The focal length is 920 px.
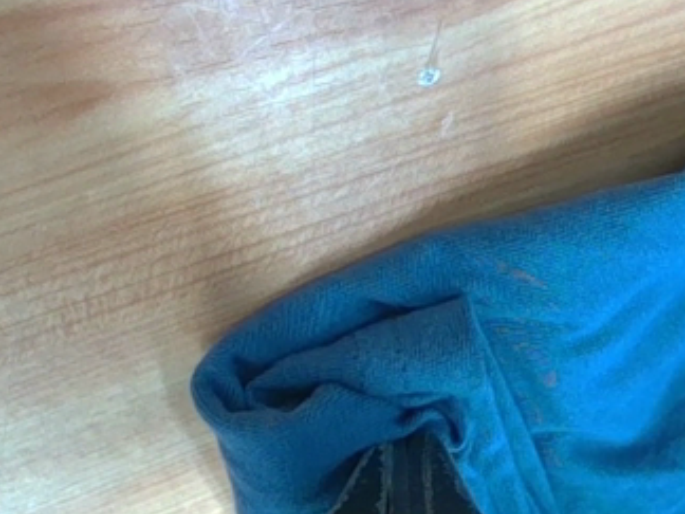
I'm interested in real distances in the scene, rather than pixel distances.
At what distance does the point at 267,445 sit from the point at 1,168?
0.053m

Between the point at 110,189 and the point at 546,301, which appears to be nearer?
the point at 110,189

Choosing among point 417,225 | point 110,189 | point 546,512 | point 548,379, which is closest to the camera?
point 110,189

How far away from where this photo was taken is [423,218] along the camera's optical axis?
0.138 metres

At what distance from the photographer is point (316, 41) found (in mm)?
116

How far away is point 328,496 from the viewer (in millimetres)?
140

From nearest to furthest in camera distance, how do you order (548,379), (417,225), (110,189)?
(110,189) < (417,225) < (548,379)

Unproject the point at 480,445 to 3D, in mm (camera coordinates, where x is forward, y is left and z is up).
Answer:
(156, -24, -33)

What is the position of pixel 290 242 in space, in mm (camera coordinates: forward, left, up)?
(131, 7, 2)

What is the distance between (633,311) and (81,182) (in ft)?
0.315

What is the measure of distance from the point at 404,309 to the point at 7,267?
0.184 feet

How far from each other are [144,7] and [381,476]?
0.063 metres

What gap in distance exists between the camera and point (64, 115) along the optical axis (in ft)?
0.357

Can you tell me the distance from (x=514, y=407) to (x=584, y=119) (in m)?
0.052

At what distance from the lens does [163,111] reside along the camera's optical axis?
0.371ft

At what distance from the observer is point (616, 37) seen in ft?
0.437

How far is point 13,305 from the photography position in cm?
11.9

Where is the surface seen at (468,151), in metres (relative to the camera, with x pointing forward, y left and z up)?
(0.134, -0.019, 0.015)

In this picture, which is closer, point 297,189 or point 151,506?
point 297,189

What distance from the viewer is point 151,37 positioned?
0.353ft

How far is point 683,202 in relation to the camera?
5.73 inches

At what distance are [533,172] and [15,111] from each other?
75 millimetres

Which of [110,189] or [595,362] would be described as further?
[595,362]
